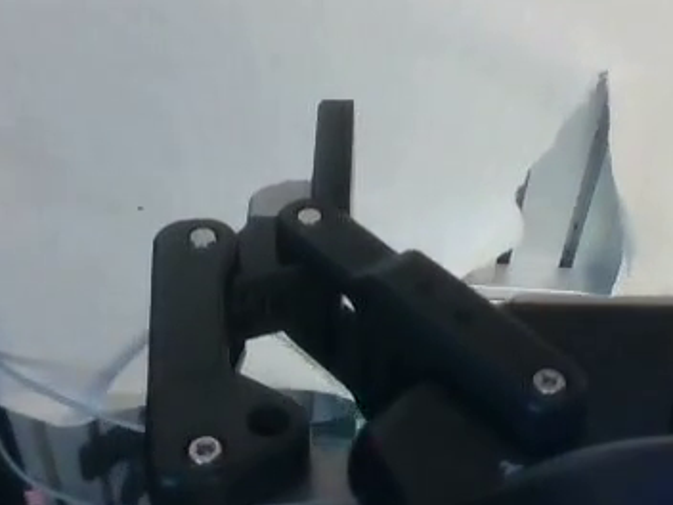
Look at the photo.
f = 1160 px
(1) Along the viewing direction, how far away is the point at [35, 328]?
Solution: 810mm from the camera.
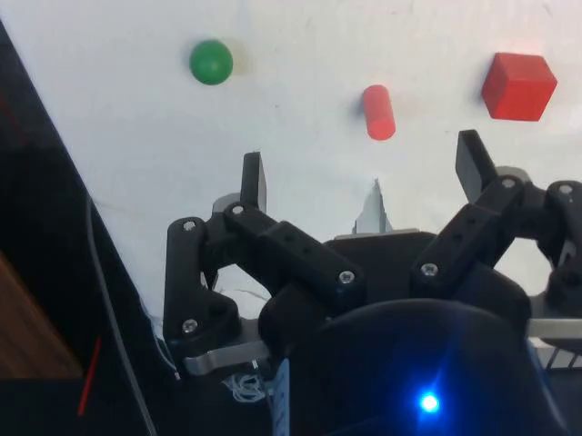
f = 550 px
(2) Along the viewing direction, how far away is the point at [383, 51]?
Solution: 568mm from the camera.
